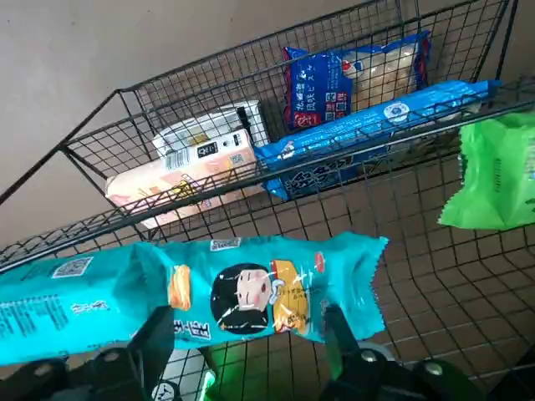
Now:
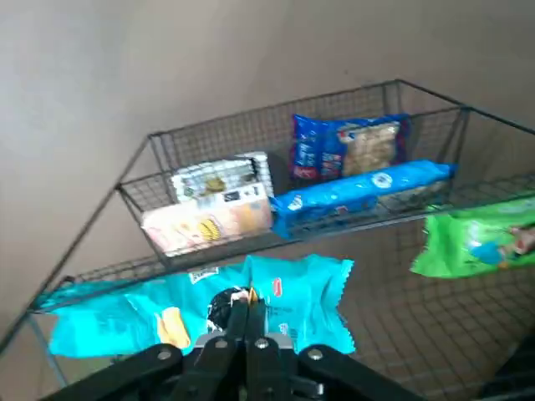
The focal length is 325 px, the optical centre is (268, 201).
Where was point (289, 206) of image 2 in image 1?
[279, 156]
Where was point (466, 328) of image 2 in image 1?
[507, 287]
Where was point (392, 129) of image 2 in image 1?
[409, 54]
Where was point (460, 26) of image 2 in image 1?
out of view
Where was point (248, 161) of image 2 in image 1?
[236, 111]
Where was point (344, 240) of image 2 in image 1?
[359, 196]
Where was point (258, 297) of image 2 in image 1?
moved
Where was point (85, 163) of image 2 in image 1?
[58, 132]
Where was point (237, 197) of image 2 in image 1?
[214, 150]
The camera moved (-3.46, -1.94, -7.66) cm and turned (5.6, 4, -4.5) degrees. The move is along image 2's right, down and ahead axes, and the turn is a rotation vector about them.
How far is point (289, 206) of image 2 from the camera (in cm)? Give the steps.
In image 1: (279, 156)
Lens distortion: small
With the camera's turn undone = (279, 156) rotated by (-5.6, -4, 4.5) degrees = (259, 188)
Parallax in x = 259 - 289 = -30 px
Pixels from centre = 259 - 268 = -9 px
Depth = (focal length * move right - pixels from centre * move ahead) / parallax = (325 * (-3.46) - (-9) * (-7.66)) / (-30) = (-1124.5 - 68.94) / (-30) = -1193.44 / (-30) = 39.8 cm
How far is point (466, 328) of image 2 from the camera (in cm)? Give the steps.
In image 1: (507, 287)
Lens distortion: small
With the camera's turn undone = (507, 287) rotated by (-5.6, -4, 4.5) degrees = (472, 335)
Parallax in y = 335 - 328 = 7 px, too small to triangulate
Depth by eye: about 69.1 cm
